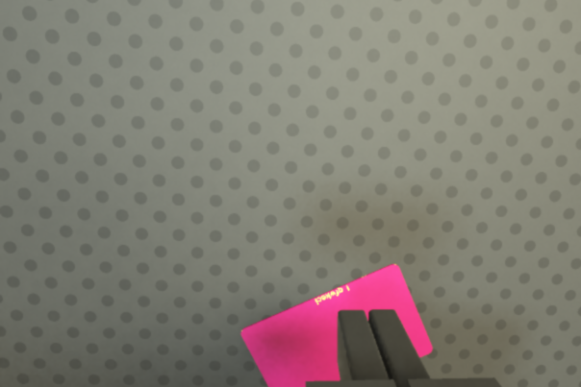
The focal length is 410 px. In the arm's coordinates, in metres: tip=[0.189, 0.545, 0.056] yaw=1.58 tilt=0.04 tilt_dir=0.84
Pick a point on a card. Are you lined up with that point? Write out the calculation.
Card: pixel (313, 333)
Where the gripper would land: (338, 259)
Gap right in the picture ≈ -0.012 m
Gap up in the picture ≈ -0.040 m
Picture right, in the arm's axes = (cos(yaw), sin(yaw)) = (cos(1.58), sin(1.58)) = (-0.009, 1.000)
Picture up, in the arm's axes = (-sin(yaw), cos(yaw)) = (-1.000, -0.009)
Move = gap right × picture right + gap up × picture up = -0.012 × (-0.009, 1.000) + (-0.040) × (-1.000, -0.009) = (0.040, -0.012) m
New position = tip + move = (0.189, 0.545) + (0.040, -0.012) = (0.229, 0.533) m
Length of the move = √(0.040² + (-0.012)²) = 0.042 m
Lined up (within 0.02 m)? 0.042 ≥ 0.02, so no
